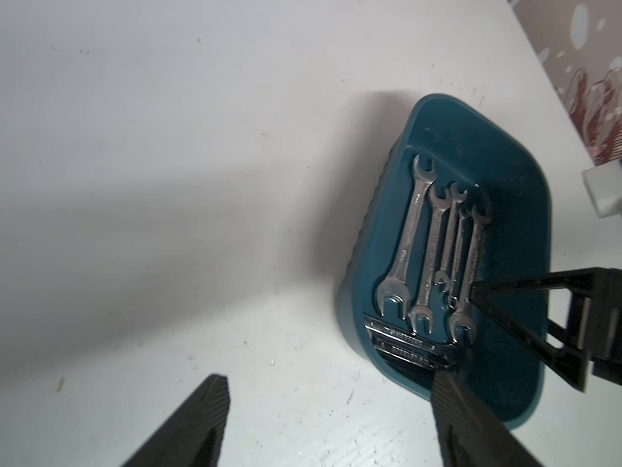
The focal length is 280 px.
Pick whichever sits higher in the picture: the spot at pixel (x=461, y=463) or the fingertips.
the fingertips

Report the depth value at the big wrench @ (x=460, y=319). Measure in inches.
10.7 in

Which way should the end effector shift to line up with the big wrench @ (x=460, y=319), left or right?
right

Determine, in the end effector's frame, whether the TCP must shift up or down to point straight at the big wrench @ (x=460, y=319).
down

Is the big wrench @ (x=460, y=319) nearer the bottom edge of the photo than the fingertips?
no

